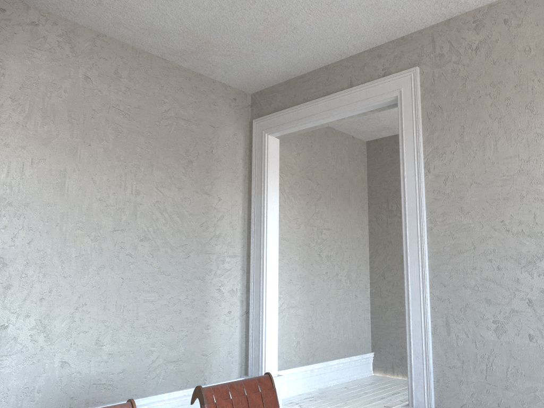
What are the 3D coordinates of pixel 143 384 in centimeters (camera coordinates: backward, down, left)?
(-391, 150, 124)

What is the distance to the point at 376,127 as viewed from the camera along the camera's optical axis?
6368 millimetres

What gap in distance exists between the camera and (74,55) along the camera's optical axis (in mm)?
3780

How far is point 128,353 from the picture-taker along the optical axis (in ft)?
12.6

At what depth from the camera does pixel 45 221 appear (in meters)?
3.47

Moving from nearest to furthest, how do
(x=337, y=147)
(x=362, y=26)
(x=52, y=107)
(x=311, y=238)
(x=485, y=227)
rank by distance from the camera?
(x=485, y=227) < (x=52, y=107) < (x=362, y=26) < (x=311, y=238) < (x=337, y=147)

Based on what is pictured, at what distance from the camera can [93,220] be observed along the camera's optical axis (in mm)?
3746

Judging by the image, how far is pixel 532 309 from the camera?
308 centimetres

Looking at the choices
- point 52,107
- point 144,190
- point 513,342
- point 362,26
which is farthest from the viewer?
point 144,190

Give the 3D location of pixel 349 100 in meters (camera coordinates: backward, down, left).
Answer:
(-4.28, -0.94, -0.52)

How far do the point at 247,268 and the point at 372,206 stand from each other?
2.53 metres

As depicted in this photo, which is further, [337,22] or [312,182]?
[312,182]

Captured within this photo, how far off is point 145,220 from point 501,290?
2880 mm

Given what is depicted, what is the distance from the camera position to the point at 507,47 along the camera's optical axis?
134 inches

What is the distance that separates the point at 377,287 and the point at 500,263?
3376 millimetres

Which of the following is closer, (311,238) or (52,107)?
(52,107)

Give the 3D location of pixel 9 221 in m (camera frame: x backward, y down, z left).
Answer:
(-3.30, 0.12, 1.98)

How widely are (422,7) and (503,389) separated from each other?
281 cm

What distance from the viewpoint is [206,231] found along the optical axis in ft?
15.0

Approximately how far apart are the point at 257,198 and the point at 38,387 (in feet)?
8.32

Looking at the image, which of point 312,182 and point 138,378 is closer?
point 138,378

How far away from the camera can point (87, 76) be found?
3.85 metres

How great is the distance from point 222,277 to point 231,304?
0.94 ft
